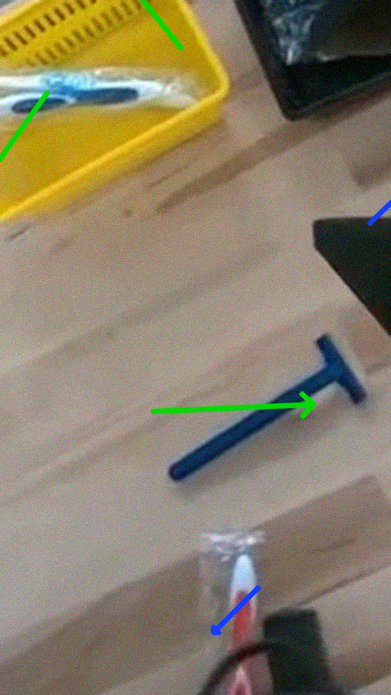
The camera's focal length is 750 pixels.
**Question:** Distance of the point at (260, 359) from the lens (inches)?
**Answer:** Depth: 17 inches.

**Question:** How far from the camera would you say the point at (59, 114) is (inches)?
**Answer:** Roughly 16 inches.

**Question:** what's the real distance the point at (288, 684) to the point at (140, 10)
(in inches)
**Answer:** Somewhere around 15 inches.

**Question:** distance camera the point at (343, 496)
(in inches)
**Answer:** 16 inches.

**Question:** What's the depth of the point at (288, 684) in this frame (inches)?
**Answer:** Looks like 16 inches.

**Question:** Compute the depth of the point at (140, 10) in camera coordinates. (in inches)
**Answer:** It's 17 inches away.

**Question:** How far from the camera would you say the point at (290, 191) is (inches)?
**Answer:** It's 17 inches away.

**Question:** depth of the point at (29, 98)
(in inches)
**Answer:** It's roughly 16 inches from the lens.

